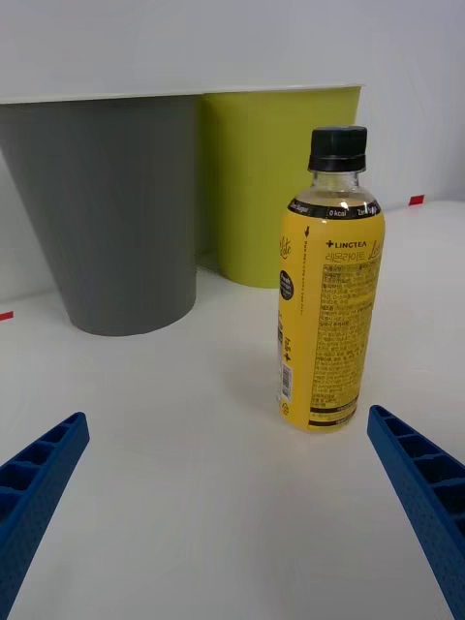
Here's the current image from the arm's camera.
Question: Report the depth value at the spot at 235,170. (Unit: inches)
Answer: 16.8 in

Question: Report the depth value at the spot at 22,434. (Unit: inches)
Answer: 11.7 in

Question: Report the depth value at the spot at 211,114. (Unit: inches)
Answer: 16.0 in

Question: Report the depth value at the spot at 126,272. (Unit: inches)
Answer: 14.8 in

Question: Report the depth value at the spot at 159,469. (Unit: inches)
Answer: 10.3 in

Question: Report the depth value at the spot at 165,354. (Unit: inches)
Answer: 15.0 in

